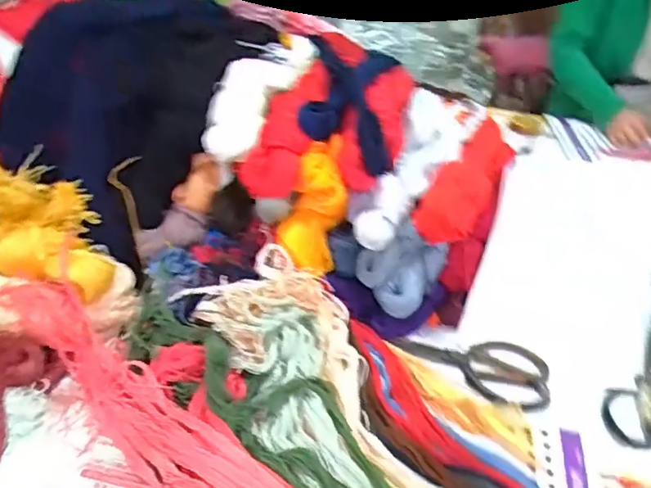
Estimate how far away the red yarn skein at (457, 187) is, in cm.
73.2
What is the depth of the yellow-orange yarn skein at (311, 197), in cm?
65.6
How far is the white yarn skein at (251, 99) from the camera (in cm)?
70.9
